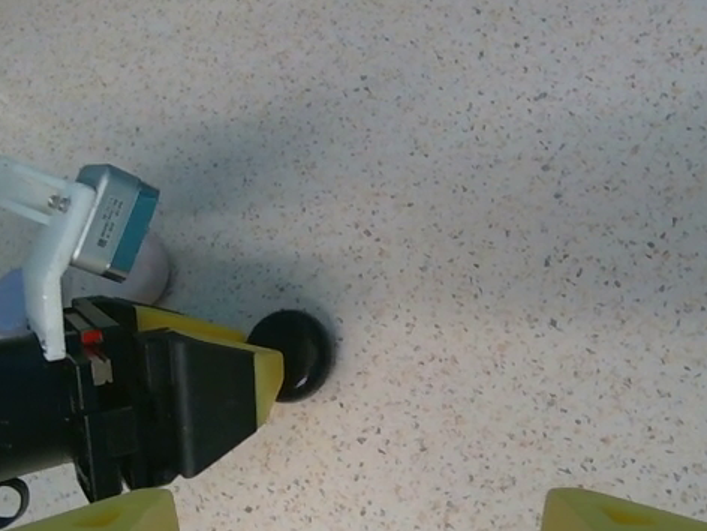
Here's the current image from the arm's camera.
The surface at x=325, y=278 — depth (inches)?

13.0 in.

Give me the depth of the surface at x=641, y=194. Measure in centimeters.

29.0 cm.

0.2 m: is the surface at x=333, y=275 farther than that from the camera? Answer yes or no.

Yes.

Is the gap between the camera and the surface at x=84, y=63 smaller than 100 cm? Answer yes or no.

Yes.

